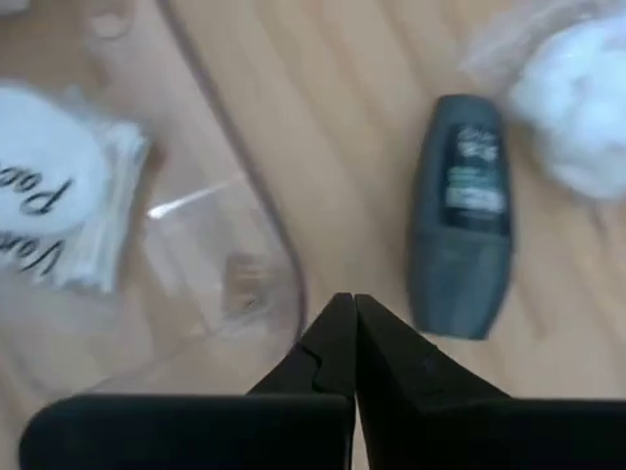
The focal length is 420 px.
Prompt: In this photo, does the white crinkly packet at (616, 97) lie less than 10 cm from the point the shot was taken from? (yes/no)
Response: No.

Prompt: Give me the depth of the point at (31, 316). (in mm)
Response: 211 mm.

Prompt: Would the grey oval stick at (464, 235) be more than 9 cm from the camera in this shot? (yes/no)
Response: Yes.

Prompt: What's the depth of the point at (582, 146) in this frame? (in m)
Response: 0.194 m.

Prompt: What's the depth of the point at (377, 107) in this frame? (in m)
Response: 0.210 m.

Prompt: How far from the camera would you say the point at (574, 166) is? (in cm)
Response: 19.9 cm.

